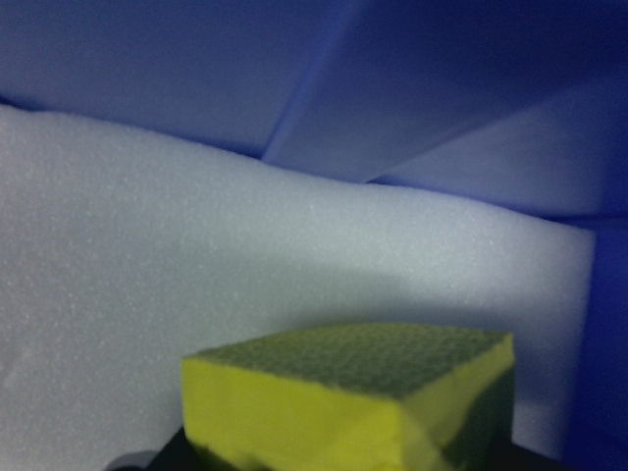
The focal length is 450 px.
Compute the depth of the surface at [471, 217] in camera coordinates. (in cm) ~15.1cm.
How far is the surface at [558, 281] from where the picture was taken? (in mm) ~155mm.
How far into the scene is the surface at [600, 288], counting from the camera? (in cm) ~15.1cm.
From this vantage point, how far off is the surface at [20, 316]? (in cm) ~12.5cm.
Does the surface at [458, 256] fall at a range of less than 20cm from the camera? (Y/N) Y.
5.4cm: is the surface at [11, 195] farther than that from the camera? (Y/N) Y.
